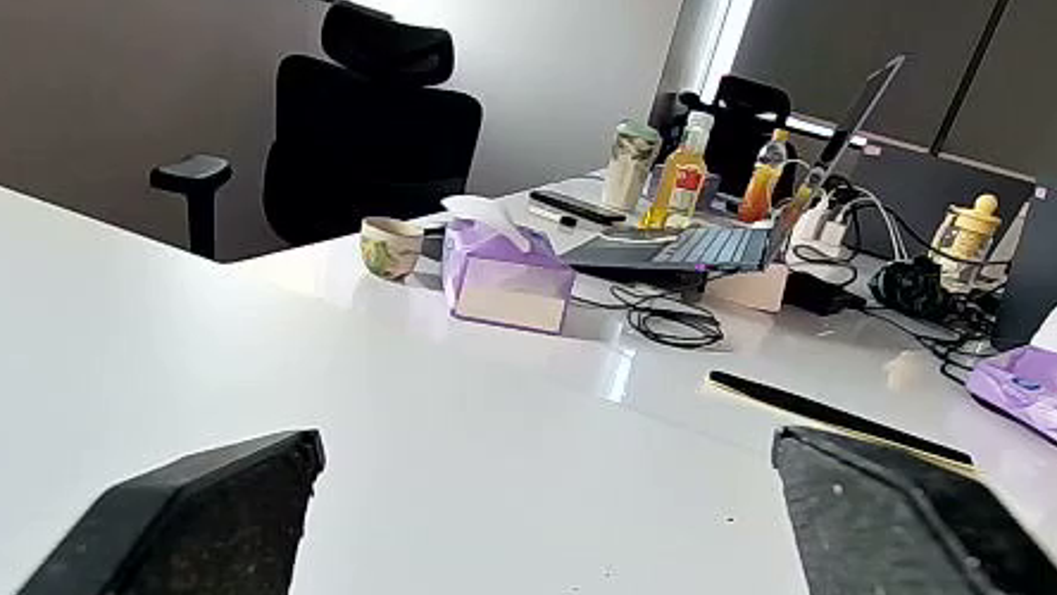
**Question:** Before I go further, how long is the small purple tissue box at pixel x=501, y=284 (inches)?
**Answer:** 4.3 inches

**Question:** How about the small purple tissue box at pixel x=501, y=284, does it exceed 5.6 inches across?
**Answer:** No

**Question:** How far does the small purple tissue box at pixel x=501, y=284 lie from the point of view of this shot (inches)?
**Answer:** 23.2 inches

